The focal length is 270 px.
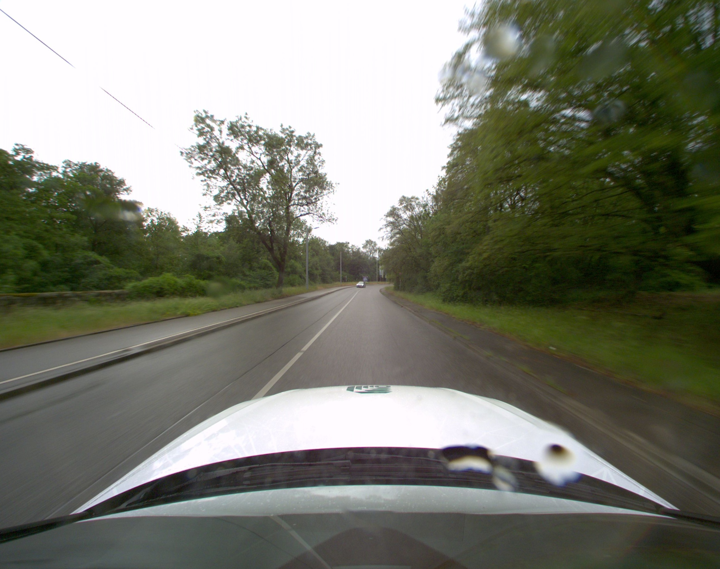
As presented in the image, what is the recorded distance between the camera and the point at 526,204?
5.93m

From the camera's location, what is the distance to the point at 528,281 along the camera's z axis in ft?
56.8

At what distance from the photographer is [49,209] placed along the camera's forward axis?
26600 millimetres

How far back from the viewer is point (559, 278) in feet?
50.5

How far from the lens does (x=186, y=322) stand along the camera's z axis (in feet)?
33.7

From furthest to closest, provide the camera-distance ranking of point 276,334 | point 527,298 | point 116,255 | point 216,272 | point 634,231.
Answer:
point 116,255
point 216,272
point 527,298
point 276,334
point 634,231

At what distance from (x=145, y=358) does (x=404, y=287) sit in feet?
125

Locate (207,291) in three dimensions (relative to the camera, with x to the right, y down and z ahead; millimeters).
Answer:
(-12329, 640, 21063)

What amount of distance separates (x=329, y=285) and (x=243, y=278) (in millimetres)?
25413

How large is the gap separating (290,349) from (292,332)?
2.41m

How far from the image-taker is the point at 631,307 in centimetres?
1168

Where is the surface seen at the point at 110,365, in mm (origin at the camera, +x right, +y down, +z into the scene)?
(-5002, 1605, 5288)

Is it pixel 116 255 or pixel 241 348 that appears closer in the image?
pixel 241 348

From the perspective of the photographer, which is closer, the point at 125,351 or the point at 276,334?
the point at 125,351

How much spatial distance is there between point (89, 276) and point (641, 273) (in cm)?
3713

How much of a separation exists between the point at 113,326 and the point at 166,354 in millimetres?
4544

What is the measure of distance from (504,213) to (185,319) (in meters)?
12.1

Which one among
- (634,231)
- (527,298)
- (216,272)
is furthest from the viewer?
(216,272)

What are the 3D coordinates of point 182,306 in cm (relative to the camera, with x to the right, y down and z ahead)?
(-869, 110, 1283)

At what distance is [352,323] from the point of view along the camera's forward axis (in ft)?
34.4

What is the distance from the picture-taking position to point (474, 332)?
7801 millimetres

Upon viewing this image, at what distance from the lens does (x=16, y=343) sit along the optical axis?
20.6 ft

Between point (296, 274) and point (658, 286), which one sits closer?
point (658, 286)
